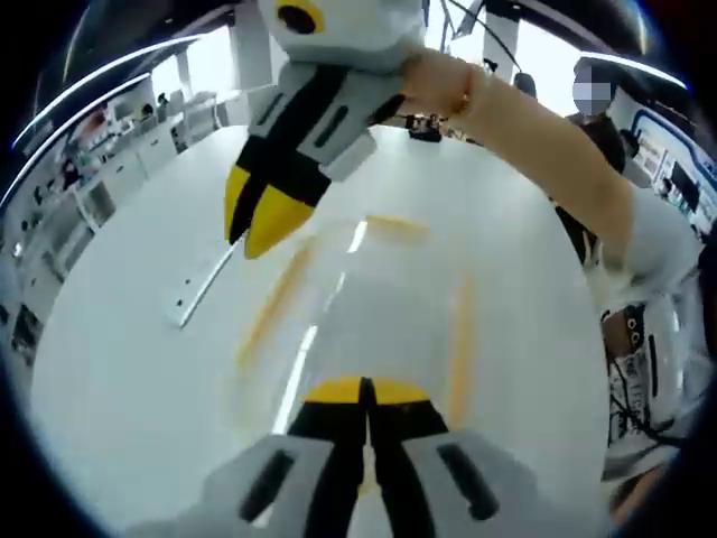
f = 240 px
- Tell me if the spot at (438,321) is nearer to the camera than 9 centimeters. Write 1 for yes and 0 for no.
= 0
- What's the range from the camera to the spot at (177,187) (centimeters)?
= 40.6
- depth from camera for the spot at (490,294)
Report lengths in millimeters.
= 245
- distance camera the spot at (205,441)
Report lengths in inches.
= 5.2
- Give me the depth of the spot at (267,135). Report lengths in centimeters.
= 10.7
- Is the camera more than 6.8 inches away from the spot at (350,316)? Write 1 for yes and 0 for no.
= 1
